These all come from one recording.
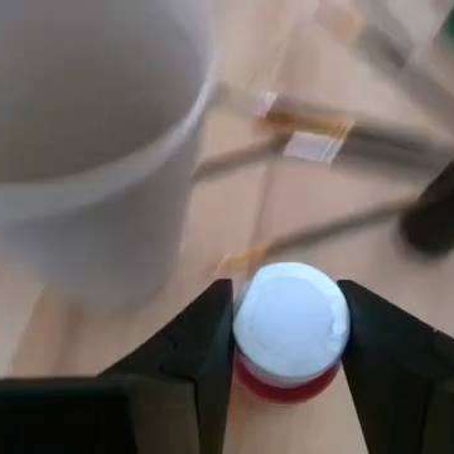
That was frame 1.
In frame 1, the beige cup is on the left.
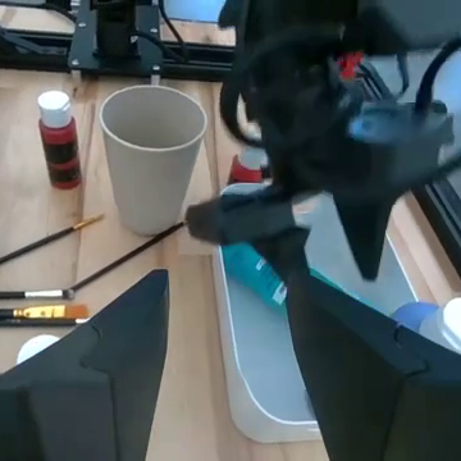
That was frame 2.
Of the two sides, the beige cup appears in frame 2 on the left.
